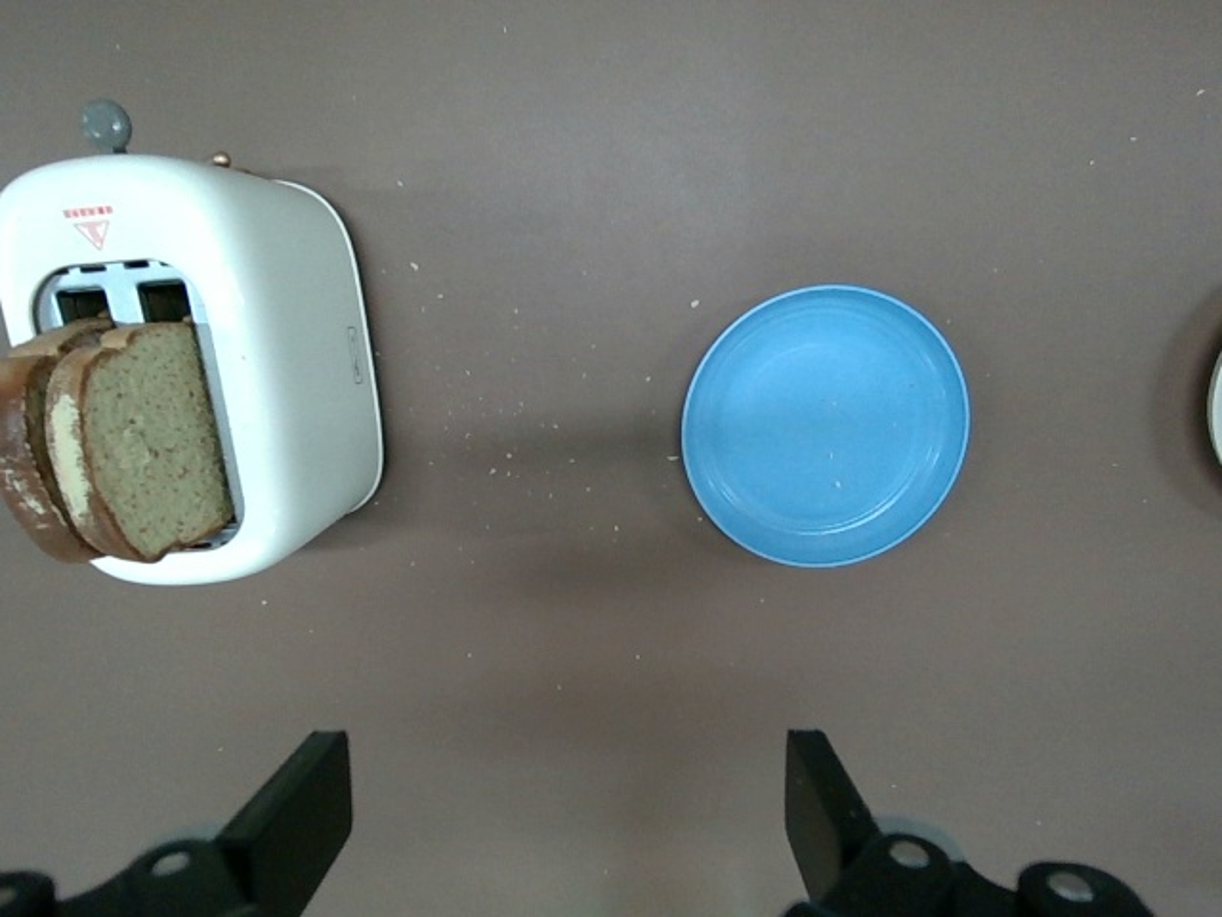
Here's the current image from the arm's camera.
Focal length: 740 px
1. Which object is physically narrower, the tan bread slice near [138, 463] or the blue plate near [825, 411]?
the tan bread slice
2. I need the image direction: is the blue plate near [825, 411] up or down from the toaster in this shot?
down
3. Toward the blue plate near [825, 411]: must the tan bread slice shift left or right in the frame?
right
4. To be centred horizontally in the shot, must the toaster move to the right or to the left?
right
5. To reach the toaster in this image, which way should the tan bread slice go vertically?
up
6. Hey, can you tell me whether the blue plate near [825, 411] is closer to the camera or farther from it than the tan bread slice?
farther
